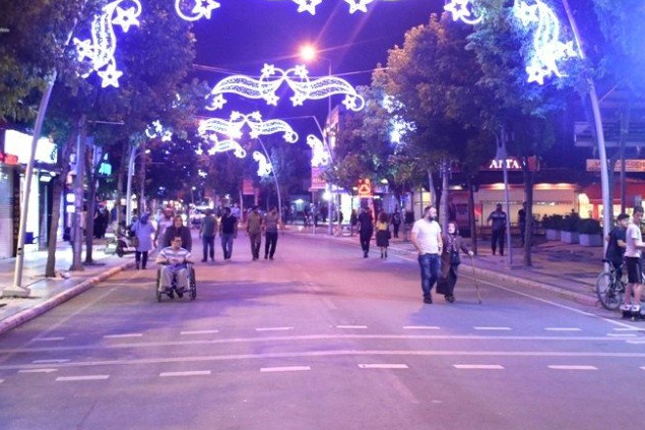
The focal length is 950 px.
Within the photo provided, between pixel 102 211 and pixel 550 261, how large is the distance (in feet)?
102

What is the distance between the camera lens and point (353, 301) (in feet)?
60.6

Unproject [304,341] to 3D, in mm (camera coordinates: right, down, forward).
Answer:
(-243, 1714, 13017)

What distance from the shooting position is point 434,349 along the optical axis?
12274mm

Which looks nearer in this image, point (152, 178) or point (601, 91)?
point (601, 91)

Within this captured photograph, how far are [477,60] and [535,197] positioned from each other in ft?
143

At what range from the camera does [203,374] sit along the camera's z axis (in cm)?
1062

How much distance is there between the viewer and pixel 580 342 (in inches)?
523

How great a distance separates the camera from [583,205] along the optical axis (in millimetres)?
66515

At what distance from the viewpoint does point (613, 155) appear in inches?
1357

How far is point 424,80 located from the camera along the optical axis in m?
36.0

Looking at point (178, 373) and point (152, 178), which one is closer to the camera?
point (178, 373)

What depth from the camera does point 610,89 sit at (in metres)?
23.3

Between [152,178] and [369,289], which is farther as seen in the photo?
[152,178]

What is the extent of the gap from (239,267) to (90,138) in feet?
37.2

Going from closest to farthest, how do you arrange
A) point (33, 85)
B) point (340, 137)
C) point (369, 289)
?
point (33, 85) → point (369, 289) → point (340, 137)

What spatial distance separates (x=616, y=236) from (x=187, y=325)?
26.1ft

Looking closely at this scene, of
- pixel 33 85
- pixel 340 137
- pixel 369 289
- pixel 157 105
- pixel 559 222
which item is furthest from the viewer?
pixel 340 137

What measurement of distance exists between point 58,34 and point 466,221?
4898 cm

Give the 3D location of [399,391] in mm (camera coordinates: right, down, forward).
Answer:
(762, 1739, 9349)

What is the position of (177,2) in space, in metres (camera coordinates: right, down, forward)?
(-3.04, -4.46, 20.03)

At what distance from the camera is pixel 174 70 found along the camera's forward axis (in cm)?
2695

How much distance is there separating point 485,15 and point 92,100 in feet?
34.5
